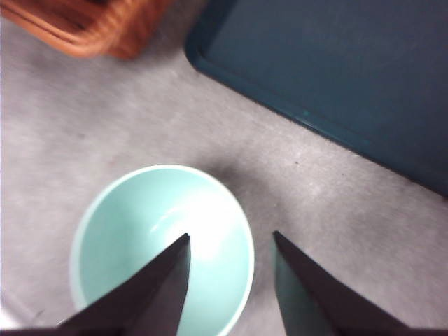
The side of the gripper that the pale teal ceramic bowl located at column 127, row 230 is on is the left.
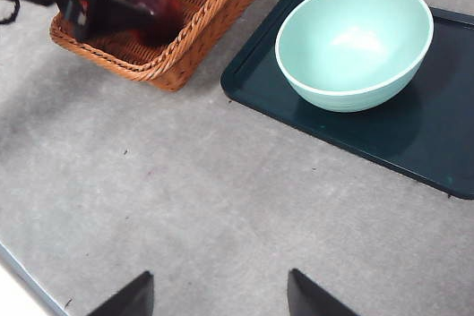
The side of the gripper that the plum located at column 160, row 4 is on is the left.
